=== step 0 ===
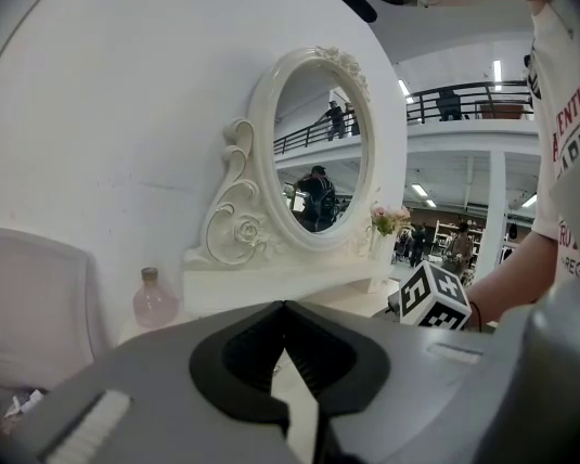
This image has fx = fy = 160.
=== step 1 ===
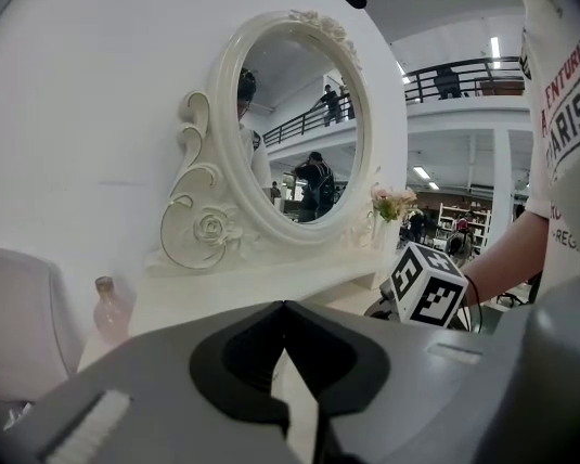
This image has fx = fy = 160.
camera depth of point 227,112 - 229mm
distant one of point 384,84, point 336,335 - point 384,84
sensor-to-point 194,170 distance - 232mm
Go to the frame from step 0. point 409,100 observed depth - 2361mm
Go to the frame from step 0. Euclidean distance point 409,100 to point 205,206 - 4274mm
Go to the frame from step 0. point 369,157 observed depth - 618mm
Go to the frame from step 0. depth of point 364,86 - 469mm
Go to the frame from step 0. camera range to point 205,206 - 327mm
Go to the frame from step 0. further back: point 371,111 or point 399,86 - point 399,86
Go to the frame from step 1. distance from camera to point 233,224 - 298mm
